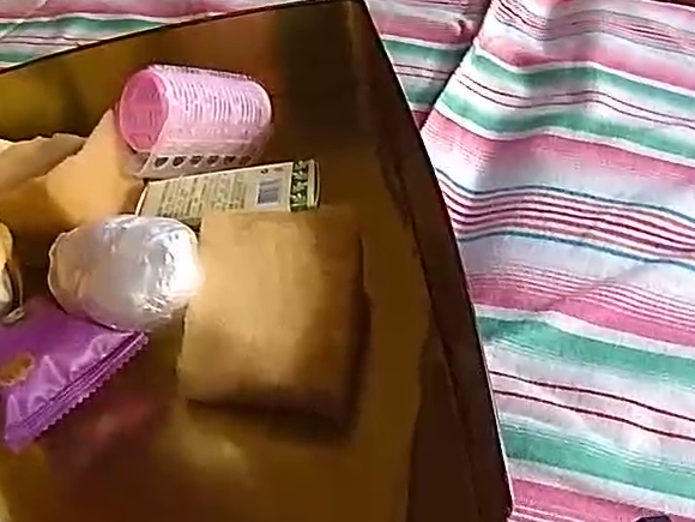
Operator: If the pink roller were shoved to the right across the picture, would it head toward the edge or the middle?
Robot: the middle
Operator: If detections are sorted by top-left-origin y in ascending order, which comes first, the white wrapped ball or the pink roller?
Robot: the pink roller
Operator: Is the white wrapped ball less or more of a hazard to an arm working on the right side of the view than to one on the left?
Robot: less
